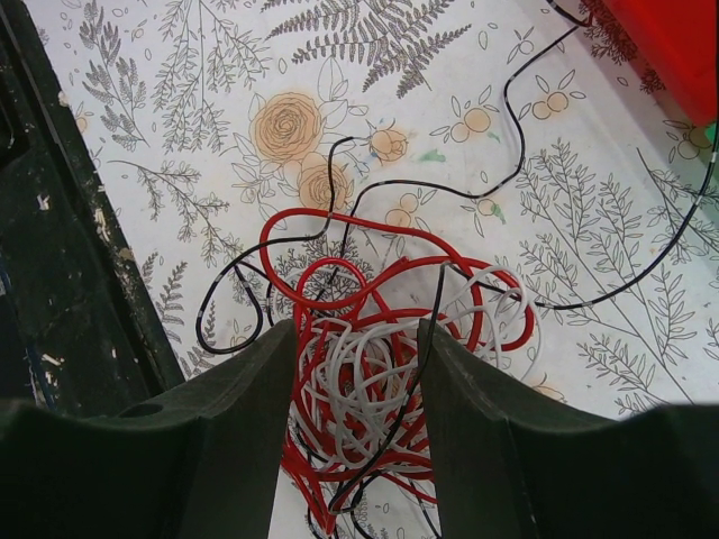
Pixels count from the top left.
Q1. Figure out whether pixel (443, 373) or pixel (673, 338) is nearer the camera.
A1. pixel (443, 373)

Q2. For this image, determine the depth of pixel (512, 131). I need it in millimetres.
A2. 206 millimeters

Q3. what depth is pixel (69, 152) at
I need it in millimetres.
A3. 276 millimeters

Q4. In terms of distance from the camera, does pixel (164, 368) exceed pixel (538, 45)?
A4. yep

Q5. distance camera pixel (615, 204)
I need it in millimetres.
A5. 192 millimeters

Q6. what's the real distance pixel (69, 152) to pixel (512, 131)
I need it in millimetres.
A6. 265 millimeters

